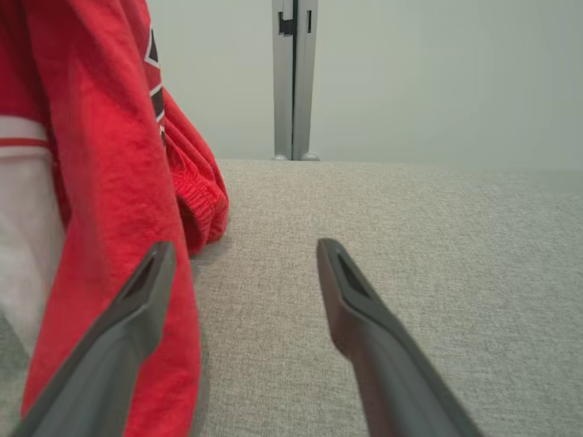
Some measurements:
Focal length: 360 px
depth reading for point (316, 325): 0.219 metres
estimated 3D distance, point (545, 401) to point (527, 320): 0.053 metres
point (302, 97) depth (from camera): 0.677 metres
